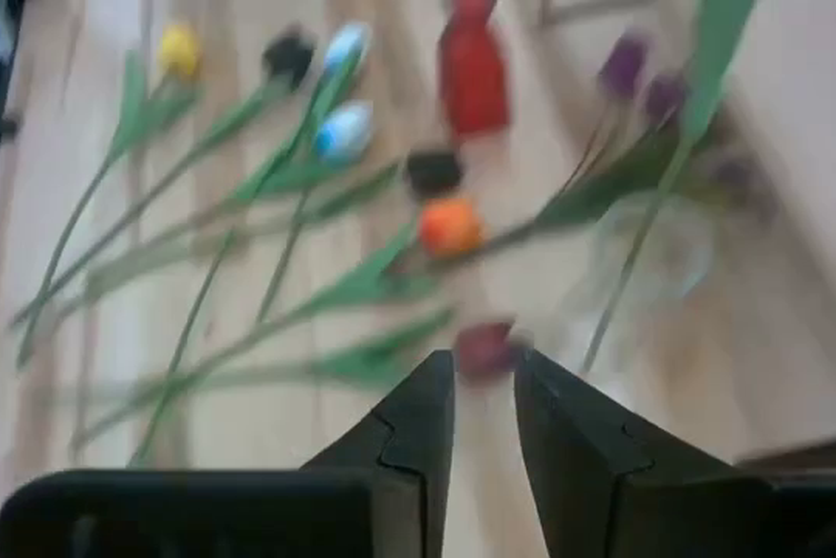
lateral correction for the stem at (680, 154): right
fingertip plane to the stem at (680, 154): 284mm
